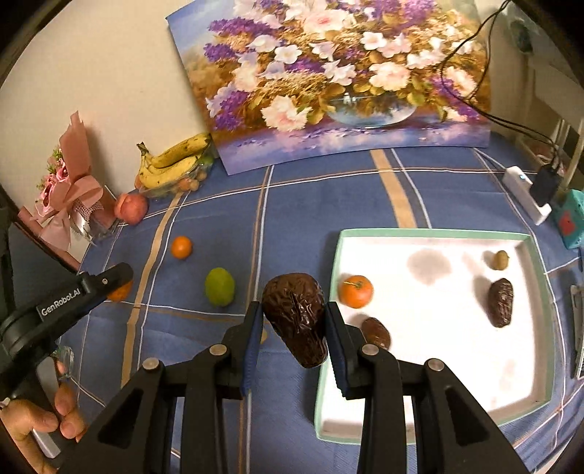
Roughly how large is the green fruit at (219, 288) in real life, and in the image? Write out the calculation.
Actual size ≈ 4.9 cm
Edge pixels: (219, 267), (219, 306)
Size in pixels = 306 - 267 = 39 px
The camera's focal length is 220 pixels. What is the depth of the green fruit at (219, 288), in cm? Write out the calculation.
Depth = focal length * actual size / size in pixels = 220 * 4.9 / 39 = 27.6 cm
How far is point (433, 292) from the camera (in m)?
0.217
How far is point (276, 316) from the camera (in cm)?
11.2
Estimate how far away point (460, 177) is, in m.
0.290
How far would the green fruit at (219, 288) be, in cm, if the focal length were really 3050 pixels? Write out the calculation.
Depth = focal length * actual size / size in pixels = 3050 * 4.9 / 39 = 383.2 cm
